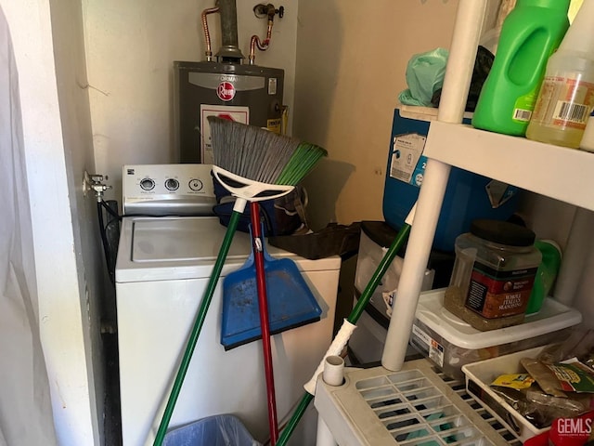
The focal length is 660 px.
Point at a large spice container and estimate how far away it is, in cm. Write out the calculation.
Location: (493, 274)
Endpoints: (477, 329), (508, 222)
Apparent size = sqrt((508 - 477)**2 + (329 - 222)**2) = 111 px
Real size ~ 23.2 cm
Distance from the camera = focal length * real size / apparent size = 660 * 23.2 / 111 = 137.9 cm
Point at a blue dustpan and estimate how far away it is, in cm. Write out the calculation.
Location: (279, 301)
Endpoints: (222, 321), (306, 283)
Apparent size = sqrt((306 - 222)**2 + (321 - 283)**2) = 92 px
Real size ~ 26.7 cm
Distance from the camera = focal length * real size / apparent size = 660 * 26.7 / 92 = 191.5 cm
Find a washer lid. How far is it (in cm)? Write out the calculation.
Location: (188, 250)
Endpoints: (118, 248), (339, 257)
Apparent size = sqrt((339 - 118)**2 + (257 - 248)**2) = 221 px
Real size ~ 65.8 cm
Distance from the camera = focal length * real size / apparent size = 660 * 65.8 / 221 = 196.5 cm
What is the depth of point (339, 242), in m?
2.00
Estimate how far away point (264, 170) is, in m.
1.82
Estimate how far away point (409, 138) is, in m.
1.62
